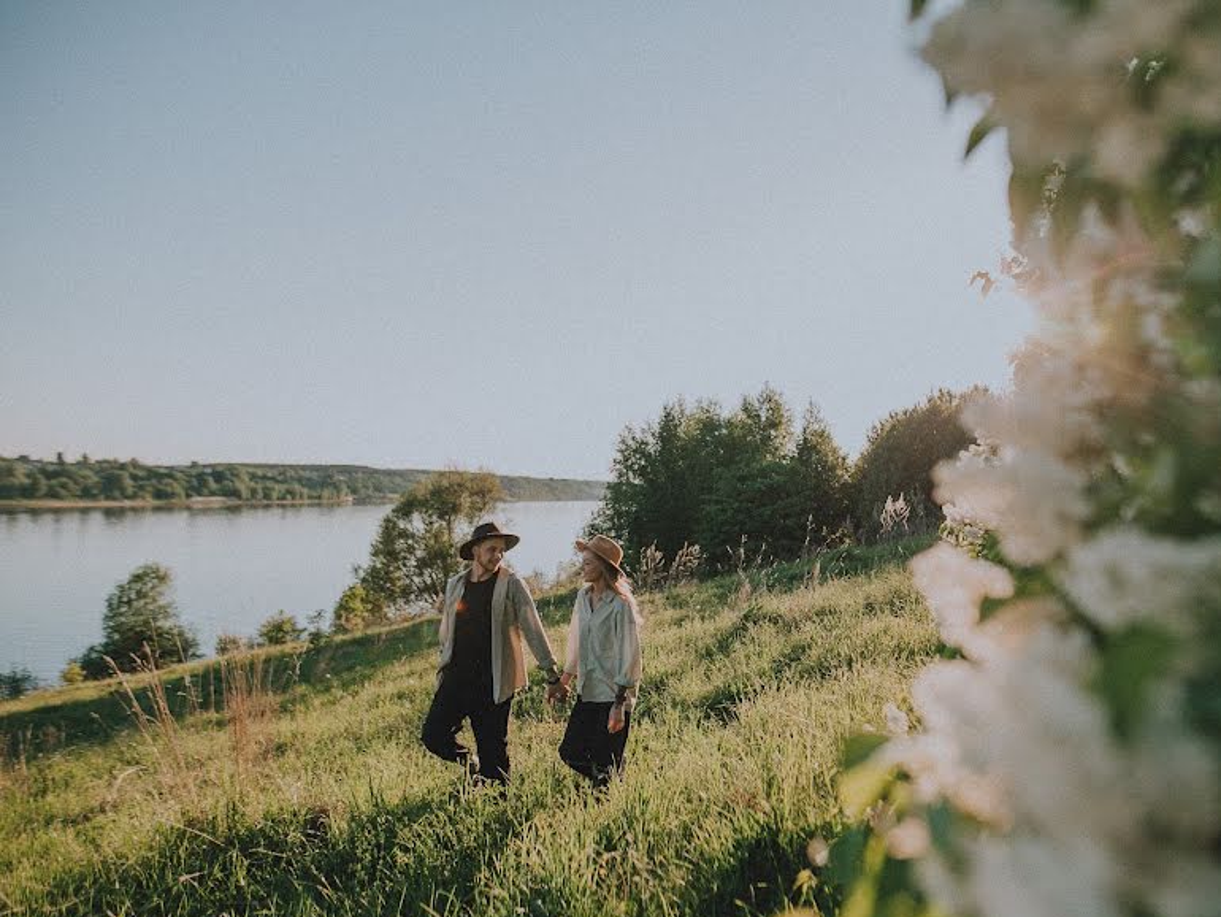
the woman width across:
0.5 m
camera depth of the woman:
5.0 m
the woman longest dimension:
1.6 m
